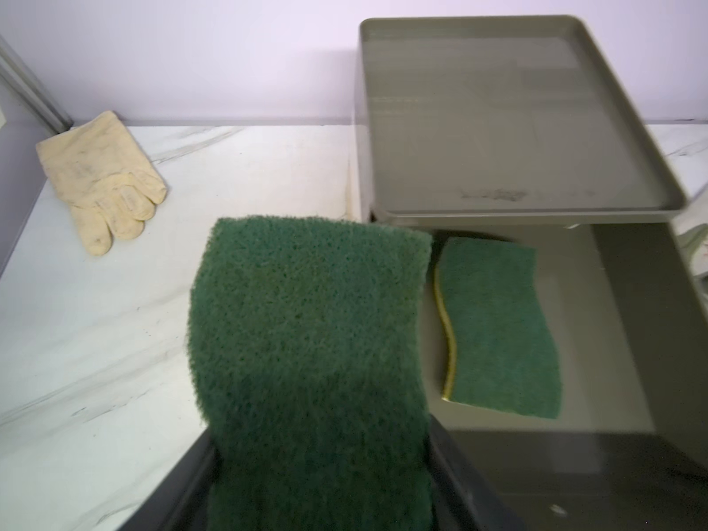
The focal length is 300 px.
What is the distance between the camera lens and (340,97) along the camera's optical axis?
504 mm

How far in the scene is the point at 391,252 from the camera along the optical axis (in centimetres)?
8.5

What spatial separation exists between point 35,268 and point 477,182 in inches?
21.81

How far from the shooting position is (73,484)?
0.289m

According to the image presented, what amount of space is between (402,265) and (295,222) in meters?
0.033

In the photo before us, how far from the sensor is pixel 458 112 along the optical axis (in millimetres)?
239

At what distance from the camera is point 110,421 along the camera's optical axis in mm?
313

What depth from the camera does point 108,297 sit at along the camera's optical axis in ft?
1.202

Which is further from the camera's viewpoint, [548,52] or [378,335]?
[548,52]

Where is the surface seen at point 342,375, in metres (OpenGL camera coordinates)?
(-0.004, -0.028, -0.081)

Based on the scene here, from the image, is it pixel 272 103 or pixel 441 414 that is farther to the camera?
pixel 272 103

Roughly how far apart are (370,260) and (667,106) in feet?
2.520

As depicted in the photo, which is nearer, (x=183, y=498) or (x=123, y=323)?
(x=183, y=498)

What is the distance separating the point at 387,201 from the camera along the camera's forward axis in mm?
201

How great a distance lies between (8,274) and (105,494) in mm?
315

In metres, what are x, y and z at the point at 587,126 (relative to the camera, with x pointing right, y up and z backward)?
(0.174, 0.098, -0.241)

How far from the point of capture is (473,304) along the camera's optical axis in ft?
0.718

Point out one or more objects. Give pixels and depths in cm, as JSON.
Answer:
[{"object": "cream glove", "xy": [101, 184], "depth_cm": 42.1}]
